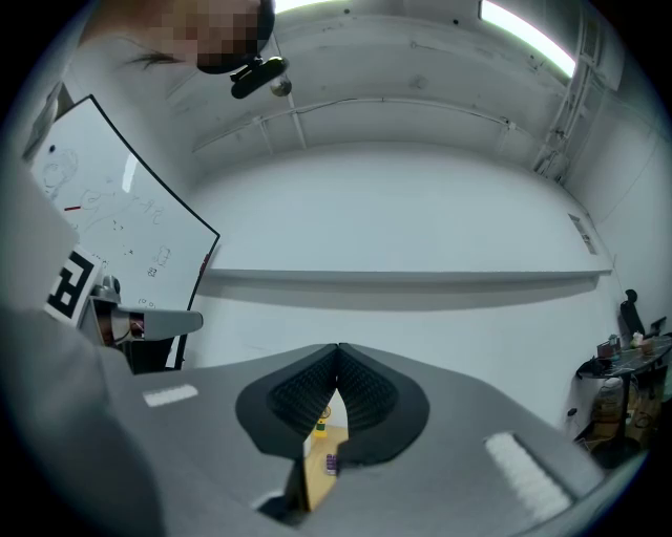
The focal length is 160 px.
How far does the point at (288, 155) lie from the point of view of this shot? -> That's 58.7 in.
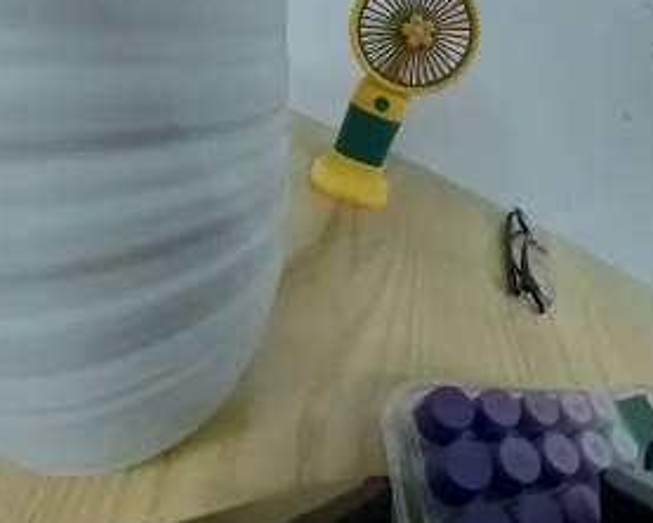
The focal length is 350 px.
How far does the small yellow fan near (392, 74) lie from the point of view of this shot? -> That's 7.9 in.
